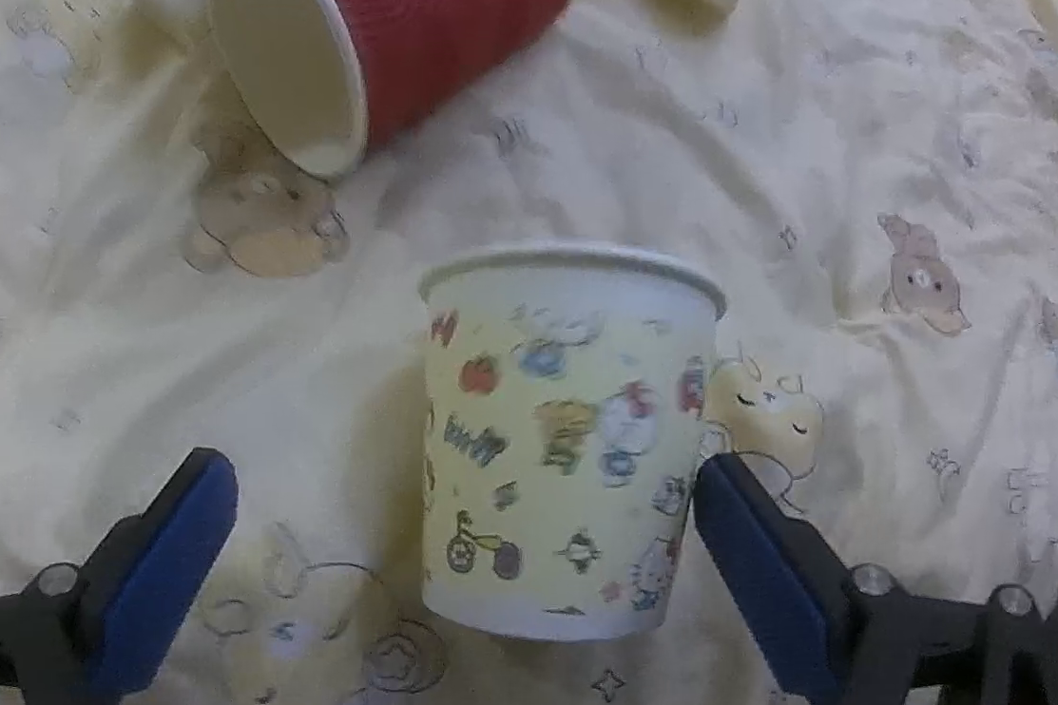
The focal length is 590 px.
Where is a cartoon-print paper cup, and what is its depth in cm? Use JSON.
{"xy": [567, 355], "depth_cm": 9.8}
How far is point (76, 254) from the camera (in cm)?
16.2
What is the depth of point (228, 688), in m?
0.104
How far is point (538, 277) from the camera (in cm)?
10.2
